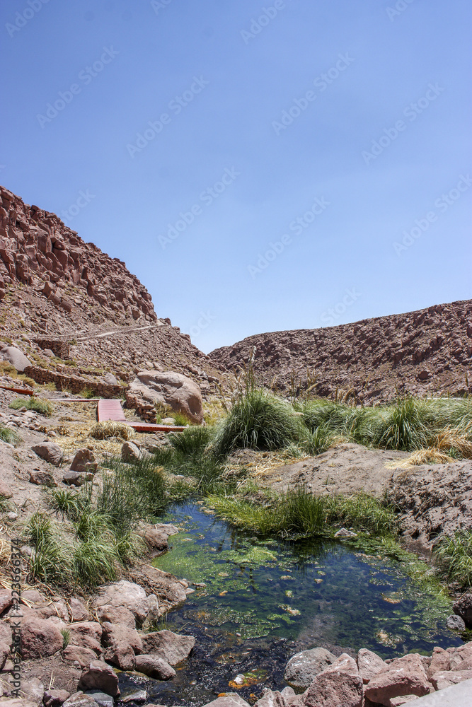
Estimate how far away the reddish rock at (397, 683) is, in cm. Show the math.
Opposite edges: (365, 694), (425, 673)
Real size ~ 32.5 cm
Apparent size = sqrt((425 - 365)**2 + (694 - 673)**2) = 64 px
Focal length ~ 440 px
Depth = focal length * real size / apparent size = 440 * 32.5 / 64 = 223.4 cm
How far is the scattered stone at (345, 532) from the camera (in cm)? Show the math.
Opposite edges: (334, 534), (357, 534)
Real size ~ 27.9 cm
Apparent size = 357 - 334 = 23 px
Depth = focal length * real size / apparent size = 440 * 27.9 / 23 = 533.7 cm
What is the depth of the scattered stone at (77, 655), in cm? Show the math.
Opposite edges: (67, 646), (95, 659)
Real size ~ 19.5 cm
Apparent size = sqrt((95 - 67)**2 + (659 - 646)**2) = 31 px
Depth = focal length * real size / apparent size = 440 * 19.5 / 31 = 276.8 cm
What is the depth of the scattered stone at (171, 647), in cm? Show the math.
Opposite edges: (140, 636), (191, 649)
Real size ~ 36.5 cm
Apparent size = sqrt((191 - 140)**2 + (649 - 636)**2) = 53 px
Depth = focal length * real size / apparent size = 440 * 36.5 / 53 = 303.0 cm
